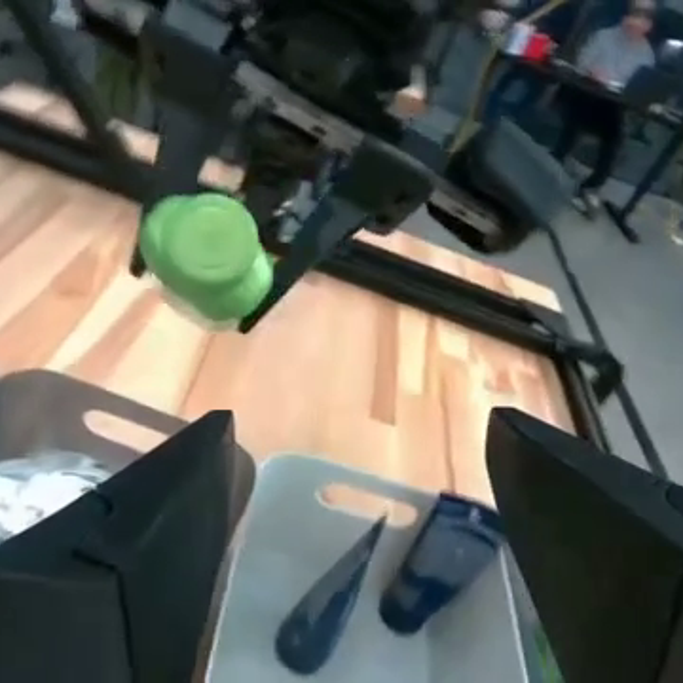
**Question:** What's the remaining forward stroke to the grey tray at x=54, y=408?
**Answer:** About 192 mm.

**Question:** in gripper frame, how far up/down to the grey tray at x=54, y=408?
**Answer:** Down by 91 mm.

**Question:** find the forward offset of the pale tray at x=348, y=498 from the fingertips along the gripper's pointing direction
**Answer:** About 198 mm.

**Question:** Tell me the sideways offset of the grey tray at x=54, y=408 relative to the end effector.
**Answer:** Left by 147 mm.

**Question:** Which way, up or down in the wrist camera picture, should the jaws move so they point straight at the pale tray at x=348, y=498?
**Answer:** Down.

